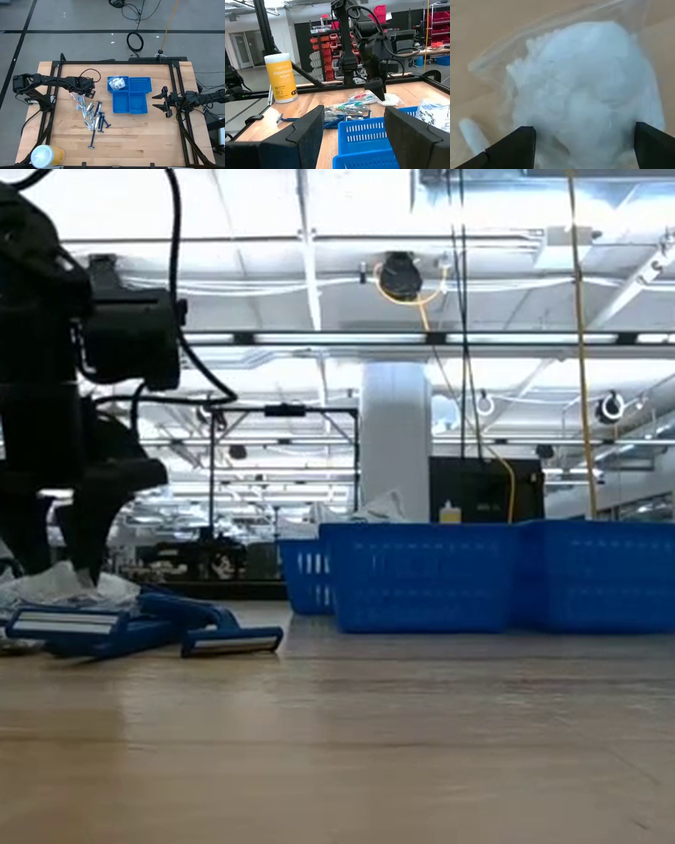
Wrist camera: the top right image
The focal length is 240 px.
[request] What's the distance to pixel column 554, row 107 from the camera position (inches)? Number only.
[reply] 4.3
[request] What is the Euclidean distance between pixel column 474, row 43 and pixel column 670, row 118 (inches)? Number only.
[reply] 4.5
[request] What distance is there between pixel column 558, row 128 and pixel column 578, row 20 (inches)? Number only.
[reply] 2.2
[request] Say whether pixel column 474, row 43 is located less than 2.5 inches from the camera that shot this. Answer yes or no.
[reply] No
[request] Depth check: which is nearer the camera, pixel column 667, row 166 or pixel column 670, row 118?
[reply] pixel column 667, row 166
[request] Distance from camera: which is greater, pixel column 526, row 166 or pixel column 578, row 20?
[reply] pixel column 578, row 20
